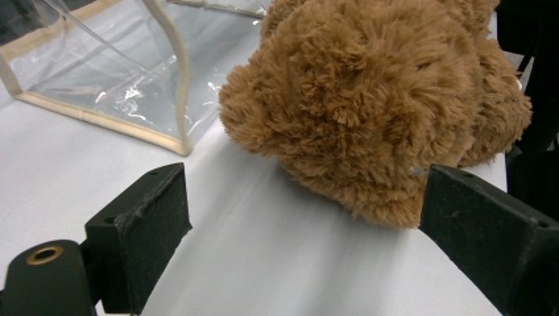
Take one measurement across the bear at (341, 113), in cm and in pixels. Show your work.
Real span ≈ 20.8 cm
Endpoints: (220, 113), (530, 113)
Span in pixels = 530 - 220 = 310 px
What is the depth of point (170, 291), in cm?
17.4
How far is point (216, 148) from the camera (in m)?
0.245
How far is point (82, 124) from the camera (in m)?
0.263
